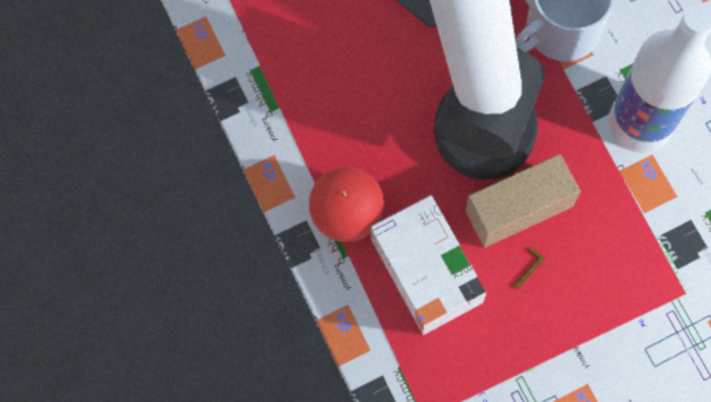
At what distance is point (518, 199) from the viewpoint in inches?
52.15

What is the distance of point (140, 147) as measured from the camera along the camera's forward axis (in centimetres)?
224.0

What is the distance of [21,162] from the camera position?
224.2 centimetres

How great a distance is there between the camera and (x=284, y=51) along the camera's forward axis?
1.454 metres

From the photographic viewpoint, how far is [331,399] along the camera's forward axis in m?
2.104

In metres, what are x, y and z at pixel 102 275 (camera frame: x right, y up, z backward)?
(-0.448, -0.131, -2.179)

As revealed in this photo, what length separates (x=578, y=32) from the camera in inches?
53.31

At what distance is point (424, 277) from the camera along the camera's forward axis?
1.310 m

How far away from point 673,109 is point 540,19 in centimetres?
19.8

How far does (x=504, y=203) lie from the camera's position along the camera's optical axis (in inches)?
52.12

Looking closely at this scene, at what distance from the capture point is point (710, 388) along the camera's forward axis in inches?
52.31

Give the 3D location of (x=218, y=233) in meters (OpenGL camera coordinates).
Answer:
(-0.244, -0.059, -2.191)

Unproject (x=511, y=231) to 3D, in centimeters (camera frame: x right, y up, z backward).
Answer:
(17.5, -3.4, -135.9)
